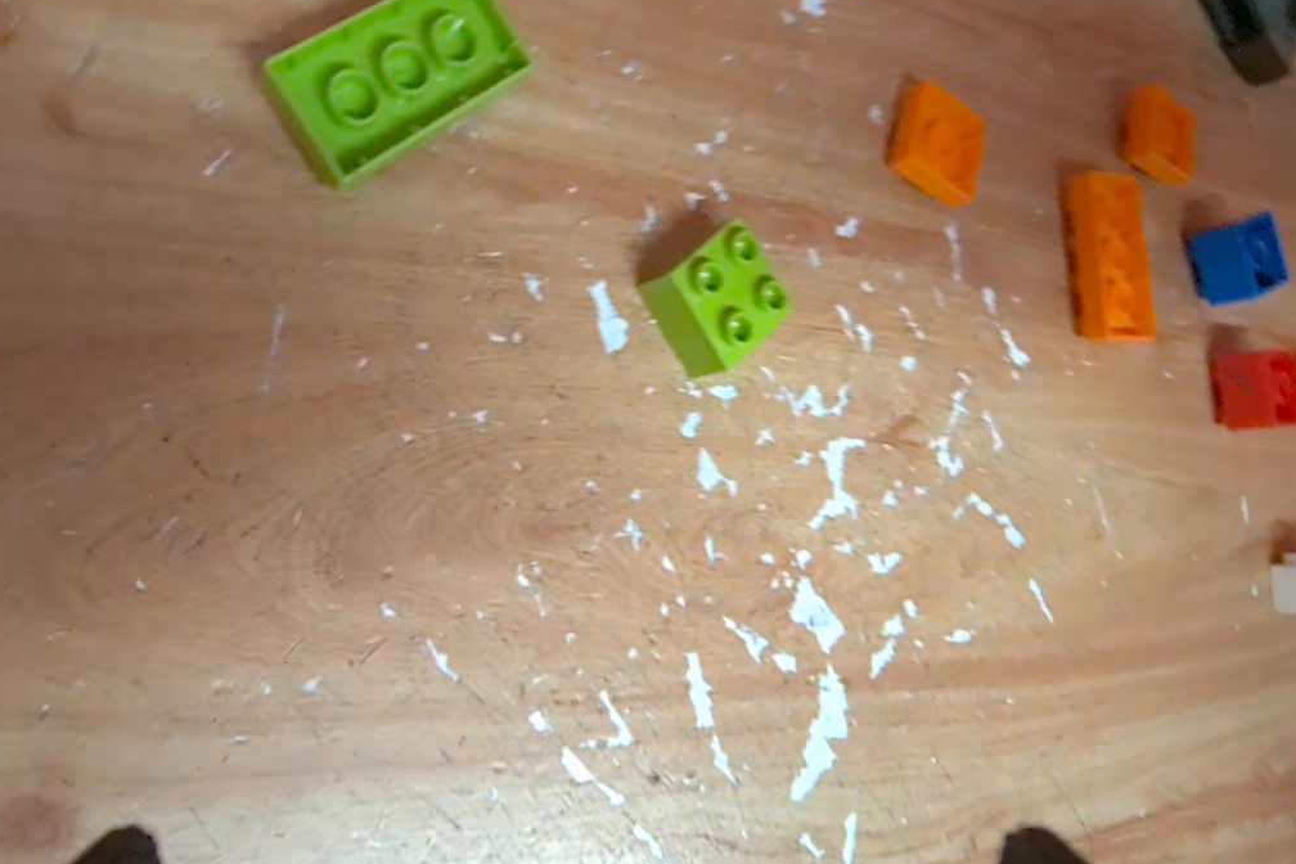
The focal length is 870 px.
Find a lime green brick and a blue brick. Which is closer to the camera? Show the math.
Lime green brick: at (409, 66), depth: about 22.6 cm
Blue brick: at (1241, 264), depth: about 37.2 cm
Comparison: 22.6 < 37.2
Closer: lime green brick
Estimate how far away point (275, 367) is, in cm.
20.9
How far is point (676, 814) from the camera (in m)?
0.244
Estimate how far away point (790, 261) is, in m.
0.285
